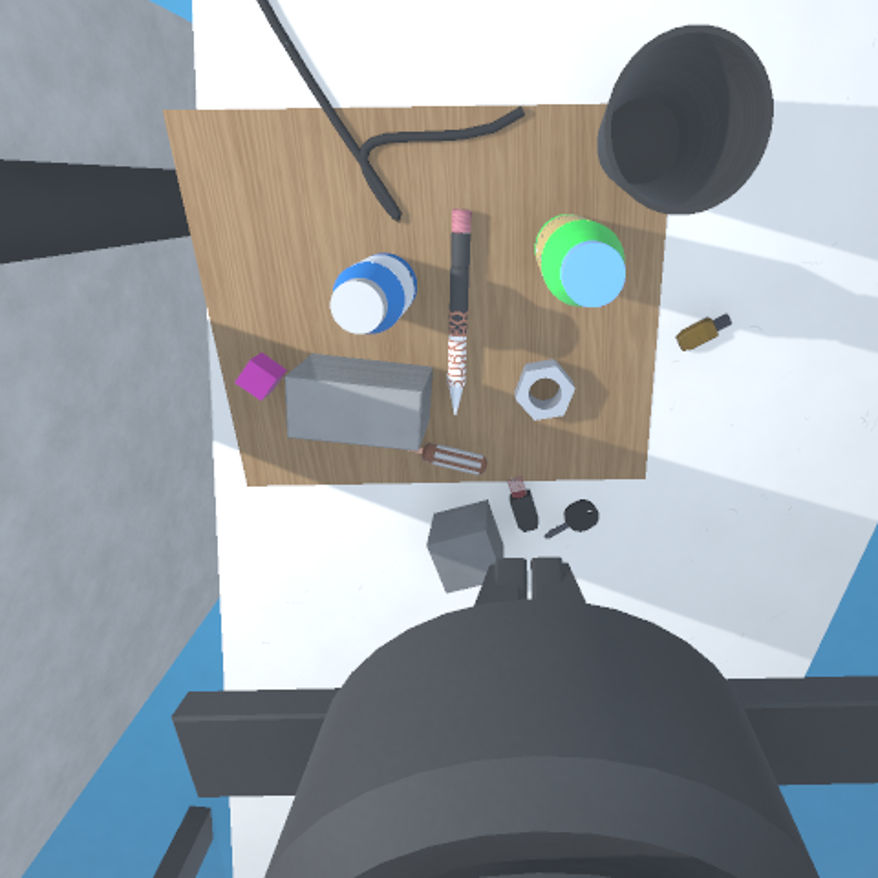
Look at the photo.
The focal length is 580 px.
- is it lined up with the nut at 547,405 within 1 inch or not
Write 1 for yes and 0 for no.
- 0
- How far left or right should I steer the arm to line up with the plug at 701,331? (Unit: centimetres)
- 13 centimetres right
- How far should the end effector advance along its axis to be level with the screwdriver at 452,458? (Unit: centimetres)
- ~30 centimetres
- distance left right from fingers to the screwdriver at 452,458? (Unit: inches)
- 2 inches left
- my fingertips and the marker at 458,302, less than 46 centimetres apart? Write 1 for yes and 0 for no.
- 1
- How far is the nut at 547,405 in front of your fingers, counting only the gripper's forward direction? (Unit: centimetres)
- ~30 centimetres
